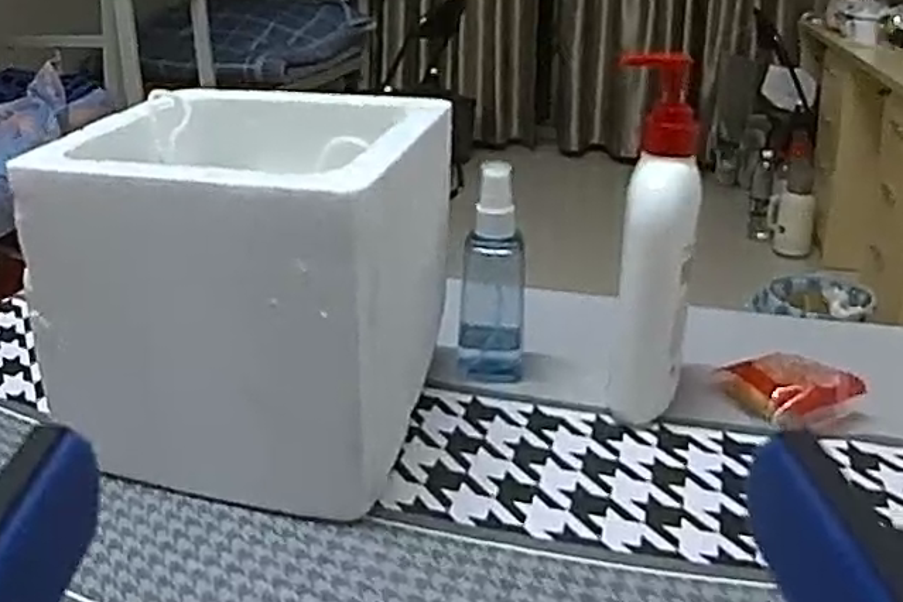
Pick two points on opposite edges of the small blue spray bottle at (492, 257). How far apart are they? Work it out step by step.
Actual size ≈ 13.2 cm
Opposite edges: (489, 381), (495, 160)
Apparent size = √((495 - 489)² + (381 - 160)²) = 221 px
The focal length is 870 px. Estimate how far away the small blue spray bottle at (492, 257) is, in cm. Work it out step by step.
Distance from the camera = focal length · actual size / apparent size = 870 · 13.2 / 221 = 52.0 cm
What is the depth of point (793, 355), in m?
0.48
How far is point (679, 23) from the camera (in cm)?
369.6
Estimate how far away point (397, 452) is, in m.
0.42
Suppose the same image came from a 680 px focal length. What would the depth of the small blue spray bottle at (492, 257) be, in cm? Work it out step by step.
Distance from the camera = focal length · actual size / apparent size = 680 · 13.2 / 221 = 40.6 cm
